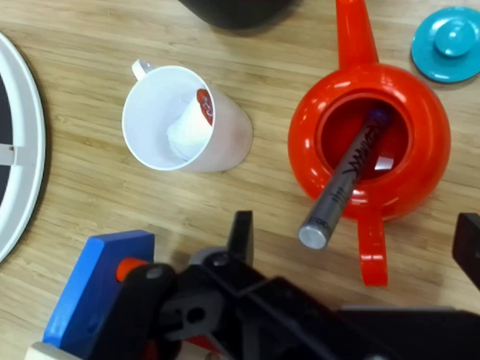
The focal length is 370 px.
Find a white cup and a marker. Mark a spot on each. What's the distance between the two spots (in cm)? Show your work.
White cup: at (173, 140), depth ≈ 29.2 cm
Marker: at (319, 224), depth ≈ 16.7 cm
Gap across the image ≈ 11.6 cm
Depth gap = 29.2 - 16.7 = 12.5 cm
Straight-line distance = √(gap across the image² + depth gap²) = √(11.6² + 12.5²) = 17.1 cm
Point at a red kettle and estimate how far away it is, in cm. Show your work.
Location: (407, 163)
Edges: (294, 115), (444, 168)
Apparent size = √((444 - 294)² + (168 - 115)²) = 159 px
Actual size ≈ 9.5 cm
Distance from the camera = focal length × actual size / apparent size = 370 × 9.5 / 159 = 22.1 cm
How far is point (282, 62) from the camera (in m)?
0.321
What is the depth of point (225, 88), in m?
0.334
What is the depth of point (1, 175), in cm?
36.3
